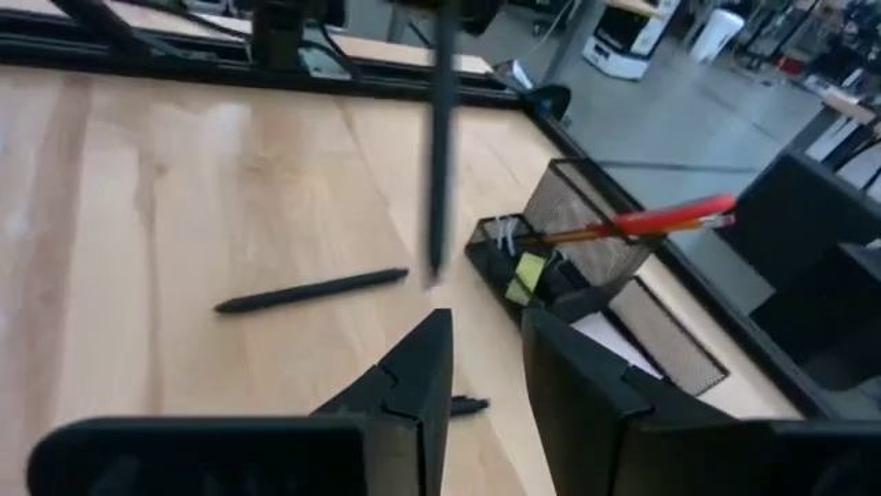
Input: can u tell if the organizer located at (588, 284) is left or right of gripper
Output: Right.
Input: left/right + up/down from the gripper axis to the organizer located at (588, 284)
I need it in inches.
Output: Right 4.4 in / down 4.1 in.
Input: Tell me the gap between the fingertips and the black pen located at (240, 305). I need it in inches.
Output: 9.3 in.
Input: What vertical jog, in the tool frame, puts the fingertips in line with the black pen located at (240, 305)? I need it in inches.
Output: Down 3.2 in.
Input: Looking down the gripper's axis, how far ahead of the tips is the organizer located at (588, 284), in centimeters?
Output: 24.9 cm.
